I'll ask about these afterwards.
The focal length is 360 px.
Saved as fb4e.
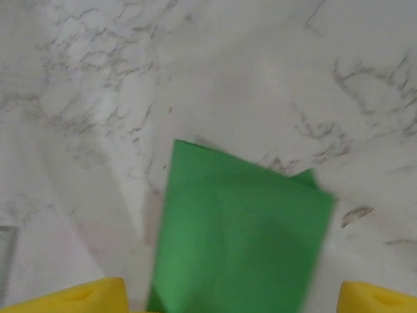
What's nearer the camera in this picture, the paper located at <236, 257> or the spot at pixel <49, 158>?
paper located at <236, 257>
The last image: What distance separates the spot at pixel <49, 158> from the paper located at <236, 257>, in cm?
23.1
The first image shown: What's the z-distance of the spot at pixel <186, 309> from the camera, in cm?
20.8
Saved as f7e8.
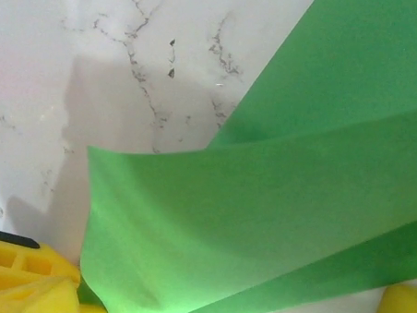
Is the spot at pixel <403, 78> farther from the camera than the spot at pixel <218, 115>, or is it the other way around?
spot at pixel <218, 115>
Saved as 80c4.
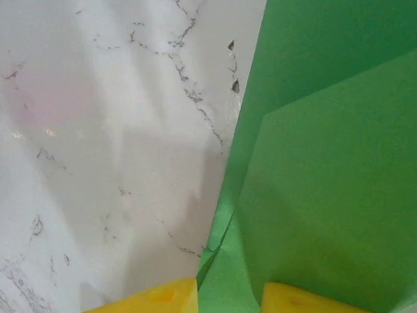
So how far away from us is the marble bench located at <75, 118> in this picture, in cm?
14.1
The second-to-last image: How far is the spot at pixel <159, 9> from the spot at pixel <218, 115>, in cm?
4.4
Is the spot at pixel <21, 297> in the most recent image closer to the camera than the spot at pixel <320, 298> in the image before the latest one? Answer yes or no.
no
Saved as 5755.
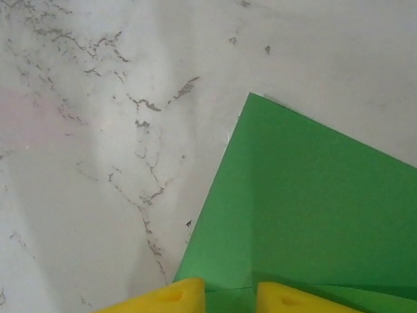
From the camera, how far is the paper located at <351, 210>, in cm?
7.7
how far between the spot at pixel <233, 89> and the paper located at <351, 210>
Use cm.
4.4
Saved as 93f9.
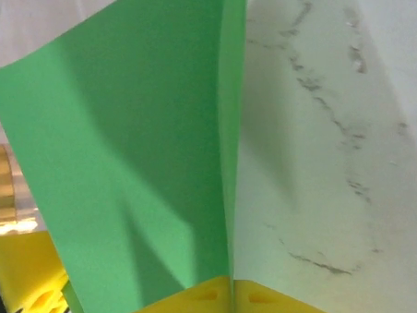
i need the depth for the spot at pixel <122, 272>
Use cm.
14.0
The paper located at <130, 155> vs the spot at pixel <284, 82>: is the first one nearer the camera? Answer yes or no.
no
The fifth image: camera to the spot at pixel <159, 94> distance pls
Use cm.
11.4
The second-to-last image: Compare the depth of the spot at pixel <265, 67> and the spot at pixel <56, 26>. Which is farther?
spot at pixel <56, 26>
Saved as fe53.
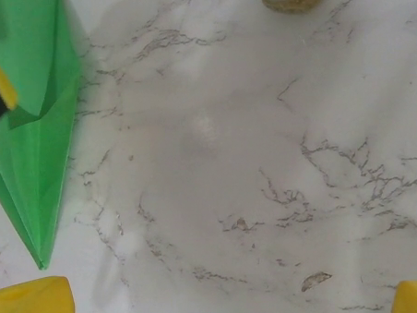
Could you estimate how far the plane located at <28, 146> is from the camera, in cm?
25.3
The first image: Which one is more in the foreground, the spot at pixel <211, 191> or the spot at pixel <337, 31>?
spot at pixel <337, 31>
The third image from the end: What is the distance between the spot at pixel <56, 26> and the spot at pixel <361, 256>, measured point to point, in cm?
14.2
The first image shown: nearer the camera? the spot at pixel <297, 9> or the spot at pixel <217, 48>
spot at pixel <297, 9>
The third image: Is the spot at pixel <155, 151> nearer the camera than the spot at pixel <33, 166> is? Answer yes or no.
yes
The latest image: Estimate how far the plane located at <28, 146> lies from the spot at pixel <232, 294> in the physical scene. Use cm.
17.1
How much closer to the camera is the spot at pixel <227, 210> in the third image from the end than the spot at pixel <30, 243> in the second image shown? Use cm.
4.9
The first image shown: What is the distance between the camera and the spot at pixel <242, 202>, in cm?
18.3
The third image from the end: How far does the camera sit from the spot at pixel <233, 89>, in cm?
9.9
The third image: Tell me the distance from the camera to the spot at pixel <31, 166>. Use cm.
17.0
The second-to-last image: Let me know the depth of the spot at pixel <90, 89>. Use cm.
12.4
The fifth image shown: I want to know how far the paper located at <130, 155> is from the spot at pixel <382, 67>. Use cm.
8.2
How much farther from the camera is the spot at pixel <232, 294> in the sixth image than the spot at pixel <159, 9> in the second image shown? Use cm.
4.7
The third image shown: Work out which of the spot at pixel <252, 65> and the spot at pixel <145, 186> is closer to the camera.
spot at pixel <252, 65>
